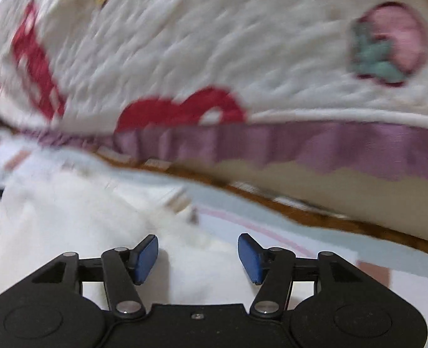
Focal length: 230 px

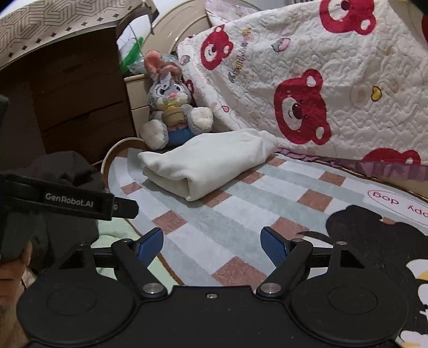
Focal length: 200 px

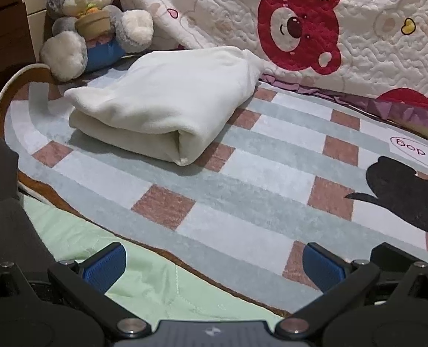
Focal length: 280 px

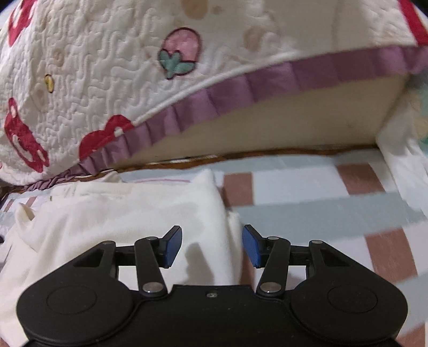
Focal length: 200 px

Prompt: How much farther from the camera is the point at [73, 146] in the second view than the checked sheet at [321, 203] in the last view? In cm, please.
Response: 32.2 centimeters

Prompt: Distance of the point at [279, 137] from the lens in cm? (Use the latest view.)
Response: around 30.1 centimeters

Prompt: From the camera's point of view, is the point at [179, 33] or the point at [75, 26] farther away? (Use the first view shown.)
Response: the point at [75, 26]

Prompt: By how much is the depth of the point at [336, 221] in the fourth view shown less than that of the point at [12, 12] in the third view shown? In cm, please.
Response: 15.6 centimeters

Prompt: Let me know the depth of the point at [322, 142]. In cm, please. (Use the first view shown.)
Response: around 18.7 centimeters

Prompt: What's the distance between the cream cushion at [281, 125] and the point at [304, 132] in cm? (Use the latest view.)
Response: around 4.2 centimeters

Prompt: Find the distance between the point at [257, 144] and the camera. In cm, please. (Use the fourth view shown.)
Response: around 31.6 centimeters

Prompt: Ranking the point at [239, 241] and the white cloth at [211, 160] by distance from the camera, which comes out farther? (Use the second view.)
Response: the white cloth at [211, 160]

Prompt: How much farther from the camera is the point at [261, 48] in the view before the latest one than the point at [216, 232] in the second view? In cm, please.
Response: 28.6 centimeters

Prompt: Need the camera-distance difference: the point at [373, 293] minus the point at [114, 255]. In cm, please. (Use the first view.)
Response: around -3.3 centimeters

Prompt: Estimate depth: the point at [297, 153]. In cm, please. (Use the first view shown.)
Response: around 20.7 centimeters

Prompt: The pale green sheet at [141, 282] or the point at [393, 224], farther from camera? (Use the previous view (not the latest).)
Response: the point at [393, 224]

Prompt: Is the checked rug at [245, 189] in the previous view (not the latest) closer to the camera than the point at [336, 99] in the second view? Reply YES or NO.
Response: YES

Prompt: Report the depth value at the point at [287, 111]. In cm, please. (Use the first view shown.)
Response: around 19.0 centimeters

